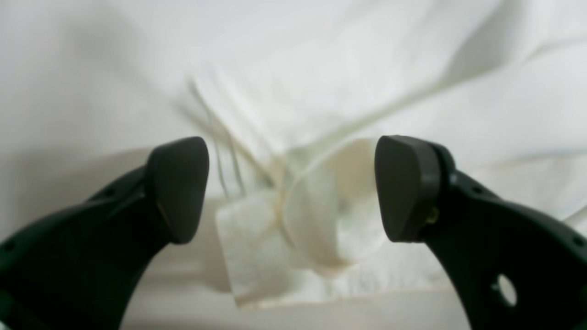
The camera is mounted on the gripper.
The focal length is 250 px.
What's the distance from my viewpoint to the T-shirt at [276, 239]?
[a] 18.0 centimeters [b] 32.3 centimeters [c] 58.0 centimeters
a
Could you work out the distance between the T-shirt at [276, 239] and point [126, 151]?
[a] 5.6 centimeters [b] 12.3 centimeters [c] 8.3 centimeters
b
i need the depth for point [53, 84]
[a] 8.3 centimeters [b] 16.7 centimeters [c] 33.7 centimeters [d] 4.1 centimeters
b
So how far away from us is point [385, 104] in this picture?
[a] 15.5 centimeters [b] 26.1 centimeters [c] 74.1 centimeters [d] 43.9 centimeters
a
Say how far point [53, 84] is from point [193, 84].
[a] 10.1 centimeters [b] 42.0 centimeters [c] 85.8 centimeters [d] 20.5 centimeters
a
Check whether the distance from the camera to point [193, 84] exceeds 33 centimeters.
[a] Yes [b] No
b
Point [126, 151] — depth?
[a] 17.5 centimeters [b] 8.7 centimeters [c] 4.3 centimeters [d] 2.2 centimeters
a
